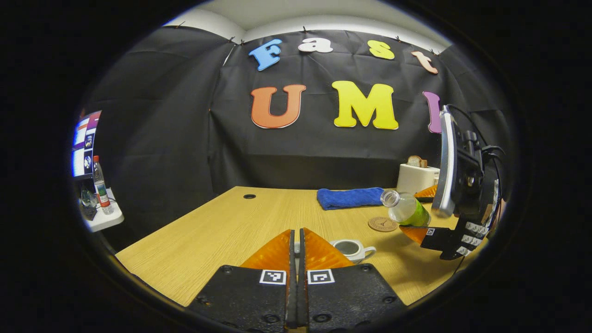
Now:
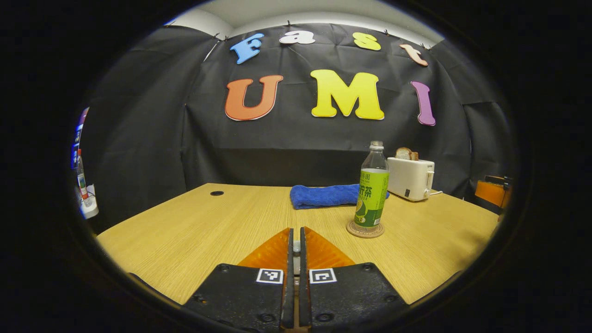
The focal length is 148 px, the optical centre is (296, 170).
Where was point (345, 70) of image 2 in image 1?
[363, 81]
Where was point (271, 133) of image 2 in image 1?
[297, 141]
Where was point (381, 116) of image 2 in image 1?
[395, 126]
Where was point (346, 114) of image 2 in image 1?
[364, 124]
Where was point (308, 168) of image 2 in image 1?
[331, 173]
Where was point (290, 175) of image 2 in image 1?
[315, 179]
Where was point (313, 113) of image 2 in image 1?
[336, 123]
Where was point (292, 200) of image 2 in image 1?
[321, 202]
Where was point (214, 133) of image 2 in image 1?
[241, 139]
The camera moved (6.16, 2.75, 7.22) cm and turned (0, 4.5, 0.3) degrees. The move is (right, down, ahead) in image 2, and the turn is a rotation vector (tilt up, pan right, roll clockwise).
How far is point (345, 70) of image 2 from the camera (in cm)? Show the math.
Match in image 1: (363, 81)
Lens distortion: too large to triangulate
Depth by eye ≈ 54.9 cm
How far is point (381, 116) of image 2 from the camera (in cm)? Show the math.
Match in image 1: (395, 126)
Lens distortion: too large to triangulate
Depth by eye ≈ 55.6 cm
